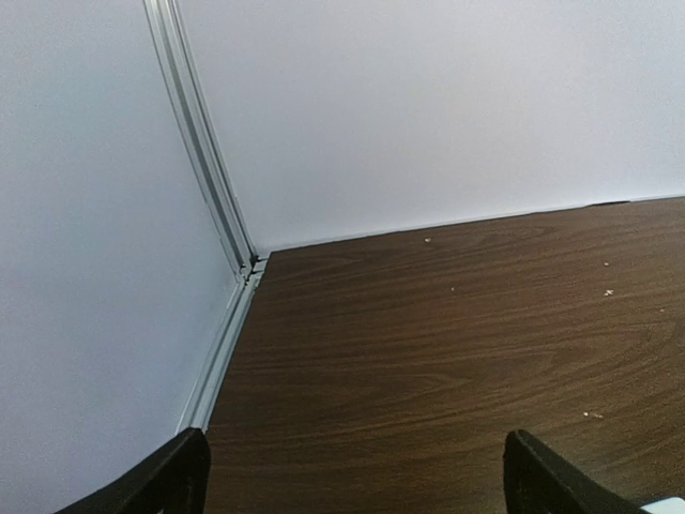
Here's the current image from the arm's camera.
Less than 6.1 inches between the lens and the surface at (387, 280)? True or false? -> false
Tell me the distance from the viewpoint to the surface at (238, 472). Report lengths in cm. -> 21.2 centimeters
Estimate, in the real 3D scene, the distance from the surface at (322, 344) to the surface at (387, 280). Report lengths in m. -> 0.102 meters
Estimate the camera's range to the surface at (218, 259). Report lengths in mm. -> 446 millimeters
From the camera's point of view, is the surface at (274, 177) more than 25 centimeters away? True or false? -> true
